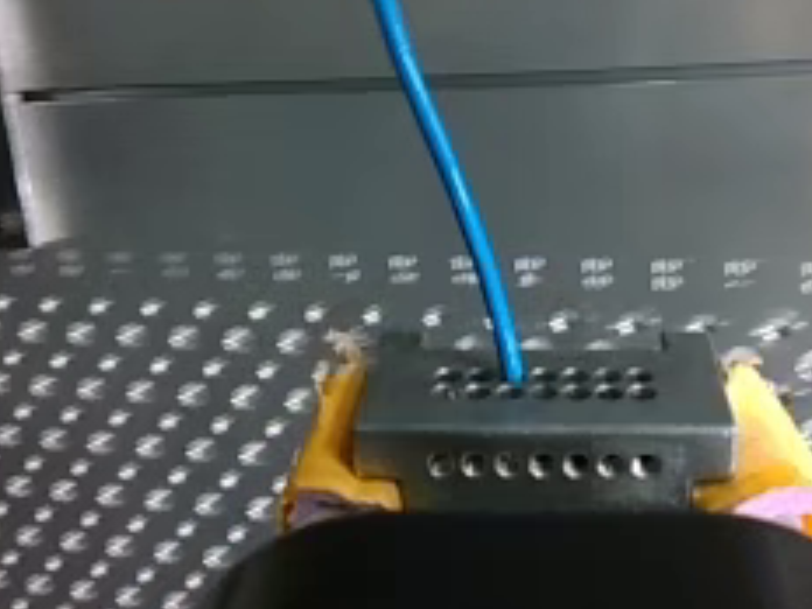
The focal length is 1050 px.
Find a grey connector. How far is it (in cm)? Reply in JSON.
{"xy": [544, 421], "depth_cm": 11.8}
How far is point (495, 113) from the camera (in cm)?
29.4
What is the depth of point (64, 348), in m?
0.361
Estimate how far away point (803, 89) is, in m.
0.268
